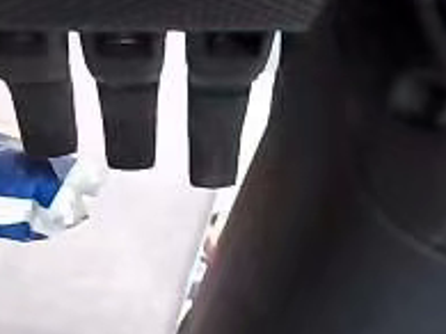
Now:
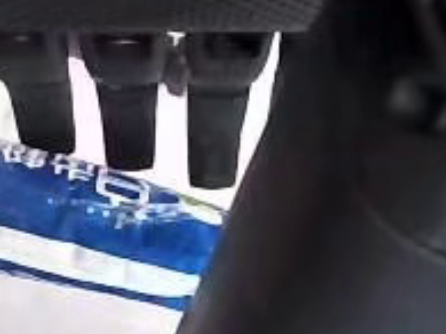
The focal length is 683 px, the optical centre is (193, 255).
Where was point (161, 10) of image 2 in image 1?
on the gripper
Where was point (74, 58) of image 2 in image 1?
on the gripper
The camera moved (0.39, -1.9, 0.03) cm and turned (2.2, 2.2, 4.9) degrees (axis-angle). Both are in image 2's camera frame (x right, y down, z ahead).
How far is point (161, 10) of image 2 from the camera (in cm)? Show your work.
Same point in image 1: it moves with the camera, so can't triangulate
Depth by eye ≈ 8.5 cm
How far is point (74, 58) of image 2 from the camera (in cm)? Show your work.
Same point in image 1: it moves with the camera, so can't triangulate
Depth by eye ≈ 6.3 cm
